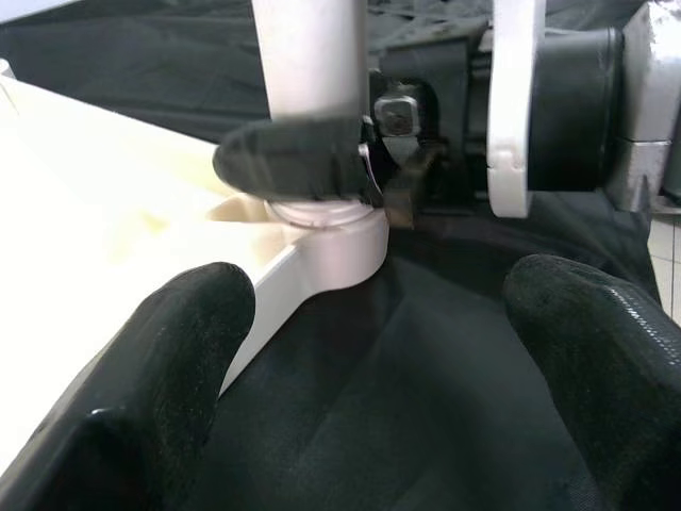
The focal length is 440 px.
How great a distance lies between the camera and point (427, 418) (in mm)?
171

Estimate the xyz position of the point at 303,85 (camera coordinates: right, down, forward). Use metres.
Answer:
(-0.014, -0.057, 0.146)

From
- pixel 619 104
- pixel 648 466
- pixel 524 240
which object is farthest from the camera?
pixel 524 240

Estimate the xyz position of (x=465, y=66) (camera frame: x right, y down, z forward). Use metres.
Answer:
(0.033, -0.051, 0.117)

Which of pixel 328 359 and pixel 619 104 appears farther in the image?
pixel 328 359

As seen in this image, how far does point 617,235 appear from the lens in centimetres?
23.9

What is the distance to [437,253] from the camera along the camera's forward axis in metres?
0.235

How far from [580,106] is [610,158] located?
1.7cm

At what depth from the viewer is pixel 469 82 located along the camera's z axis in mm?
118

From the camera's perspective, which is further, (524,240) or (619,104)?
(524,240)

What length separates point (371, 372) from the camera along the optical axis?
0.188 metres

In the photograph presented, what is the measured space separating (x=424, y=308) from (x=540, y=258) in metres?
0.117

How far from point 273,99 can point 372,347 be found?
0.113 m

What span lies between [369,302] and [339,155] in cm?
9.8

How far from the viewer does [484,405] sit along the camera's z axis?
0.566 feet

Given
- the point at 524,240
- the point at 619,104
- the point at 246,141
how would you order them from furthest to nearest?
1. the point at 524,240
2. the point at 246,141
3. the point at 619,104

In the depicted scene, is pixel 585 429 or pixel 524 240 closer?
pixel 585 429

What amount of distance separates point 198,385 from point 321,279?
0.135 metres

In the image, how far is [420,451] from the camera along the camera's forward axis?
16.2 cm

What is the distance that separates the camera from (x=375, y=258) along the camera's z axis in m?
0.211

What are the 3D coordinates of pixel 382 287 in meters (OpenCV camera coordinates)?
(0.019, 0.017, 0.221)

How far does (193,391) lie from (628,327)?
69 mm

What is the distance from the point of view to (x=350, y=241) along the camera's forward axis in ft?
0.627
